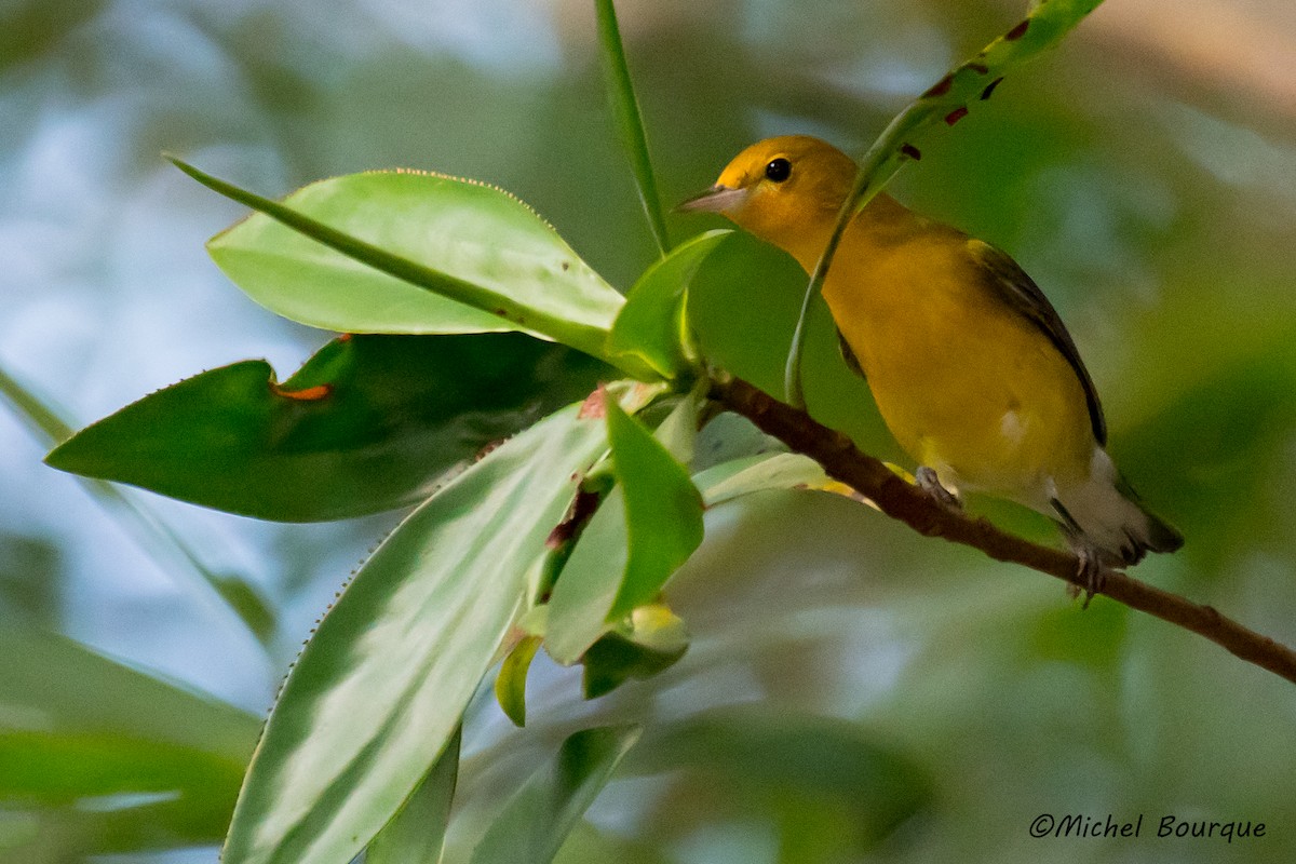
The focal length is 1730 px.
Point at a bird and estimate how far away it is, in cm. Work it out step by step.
Position in the image: (947, 349)
Edges: (753, 147), (1142, 558)
Size in the image = sqrt((1142 - 753)^2 + (558 - 147)^2) = 566 px
Actual size ≈ 12.3 cm
Distance = focal length * actual size / size in the image = 1730 * 12.3 / 566 = 37.6 cm
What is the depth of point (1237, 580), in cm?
43.6
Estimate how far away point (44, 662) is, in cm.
40.4
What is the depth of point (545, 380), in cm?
27.8
